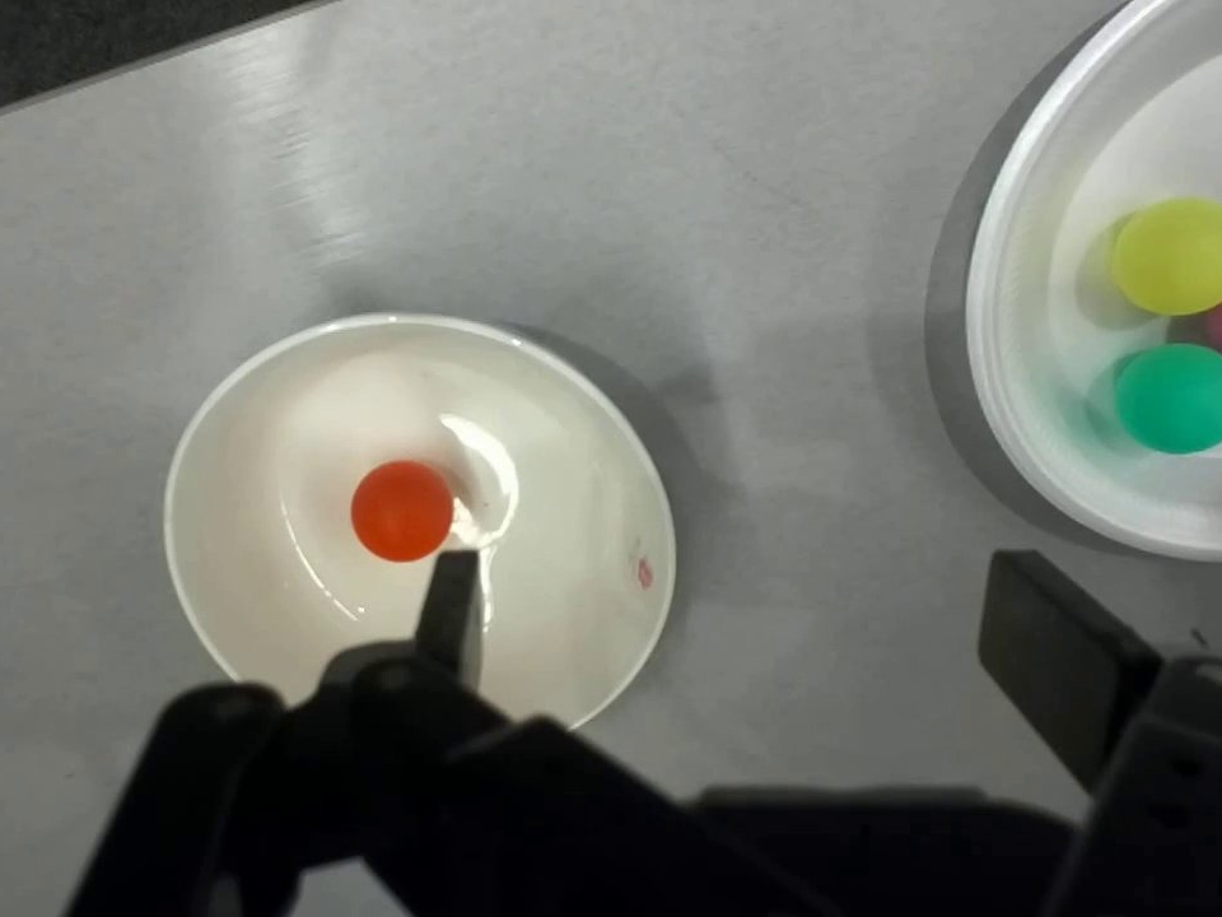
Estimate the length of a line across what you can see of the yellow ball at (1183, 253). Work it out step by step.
Real size ~ 3.8 cm
Edges: (1183, 198), (1183, 315)
Apparent size = 315 - 198 = 117 px
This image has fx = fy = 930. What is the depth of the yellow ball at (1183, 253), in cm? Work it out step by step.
Depth = focal length * real size / apparent size = 930 * 3.8 / 117 = 30.2 cm
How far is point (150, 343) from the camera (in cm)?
37.6
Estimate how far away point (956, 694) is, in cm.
41.8
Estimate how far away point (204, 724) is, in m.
0.105
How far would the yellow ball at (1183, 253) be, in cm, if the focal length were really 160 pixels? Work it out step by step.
Depth = focal length * real size / apparent size = 160 * 3.8 / 117 = 5.2 cm
